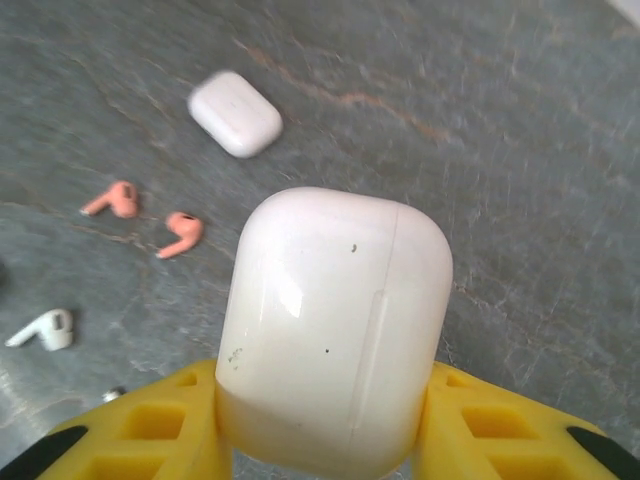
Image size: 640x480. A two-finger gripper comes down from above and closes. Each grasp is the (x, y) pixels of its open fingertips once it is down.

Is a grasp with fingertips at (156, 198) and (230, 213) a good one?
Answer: No

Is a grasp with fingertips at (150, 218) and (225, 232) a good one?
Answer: Yes

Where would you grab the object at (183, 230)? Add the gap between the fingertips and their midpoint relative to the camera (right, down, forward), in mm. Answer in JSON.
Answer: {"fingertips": [[157, 226], [214, 238]], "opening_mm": 36, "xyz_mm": [-87, -3, 245]}

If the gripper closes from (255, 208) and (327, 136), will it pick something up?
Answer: No

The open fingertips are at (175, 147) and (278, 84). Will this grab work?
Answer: Yes

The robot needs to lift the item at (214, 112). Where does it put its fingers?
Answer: [[199, 150], [271, 95]]

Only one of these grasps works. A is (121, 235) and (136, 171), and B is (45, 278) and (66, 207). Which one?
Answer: A

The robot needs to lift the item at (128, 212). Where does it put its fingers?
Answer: [[116, 235], [130, 170]]

